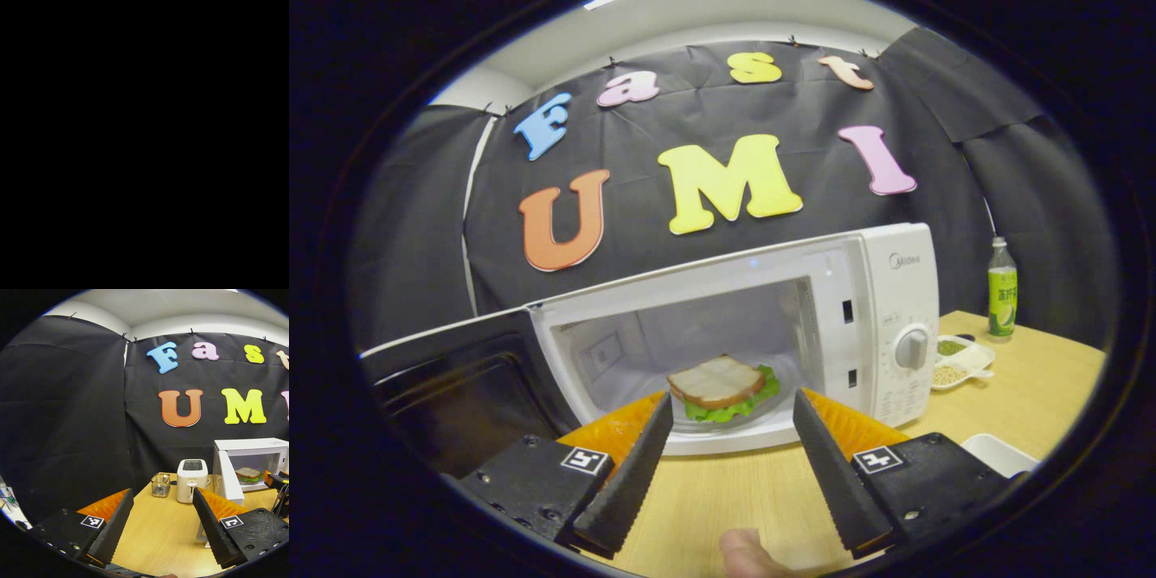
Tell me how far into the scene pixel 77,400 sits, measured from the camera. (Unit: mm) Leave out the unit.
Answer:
642
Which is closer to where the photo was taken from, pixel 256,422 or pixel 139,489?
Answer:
pixel 256,422
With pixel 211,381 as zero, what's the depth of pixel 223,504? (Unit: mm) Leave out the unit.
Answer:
-651
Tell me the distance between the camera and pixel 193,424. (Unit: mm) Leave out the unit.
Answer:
800
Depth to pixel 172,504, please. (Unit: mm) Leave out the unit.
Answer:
450
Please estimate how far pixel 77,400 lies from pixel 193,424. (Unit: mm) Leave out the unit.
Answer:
740
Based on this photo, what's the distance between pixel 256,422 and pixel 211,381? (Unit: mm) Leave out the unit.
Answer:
466
